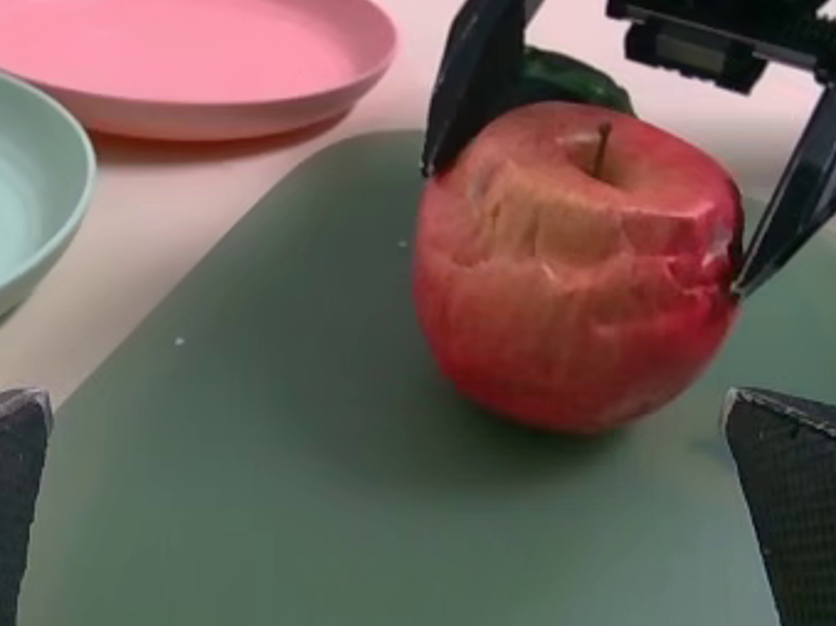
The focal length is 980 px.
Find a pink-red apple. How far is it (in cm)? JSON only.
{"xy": [580, 235], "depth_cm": 20.2}
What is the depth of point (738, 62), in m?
0.254
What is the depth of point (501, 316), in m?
0.212
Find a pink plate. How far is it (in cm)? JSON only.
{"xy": [181, 45], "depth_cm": 42.7}
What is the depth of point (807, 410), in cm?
8.9
